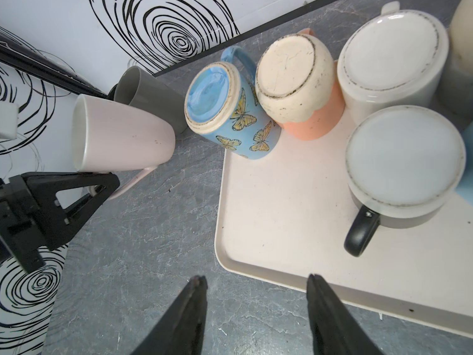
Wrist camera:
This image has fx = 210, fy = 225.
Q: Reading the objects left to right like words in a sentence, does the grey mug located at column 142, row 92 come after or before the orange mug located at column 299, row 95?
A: before
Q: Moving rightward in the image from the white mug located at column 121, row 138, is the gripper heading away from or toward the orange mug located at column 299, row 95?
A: toward
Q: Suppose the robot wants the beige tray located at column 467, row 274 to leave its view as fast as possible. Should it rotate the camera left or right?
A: left
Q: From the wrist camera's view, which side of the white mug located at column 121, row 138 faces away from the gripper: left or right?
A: left
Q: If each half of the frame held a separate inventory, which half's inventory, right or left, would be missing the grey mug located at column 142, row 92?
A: right
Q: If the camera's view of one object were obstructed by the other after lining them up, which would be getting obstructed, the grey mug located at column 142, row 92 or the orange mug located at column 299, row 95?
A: the grey mug
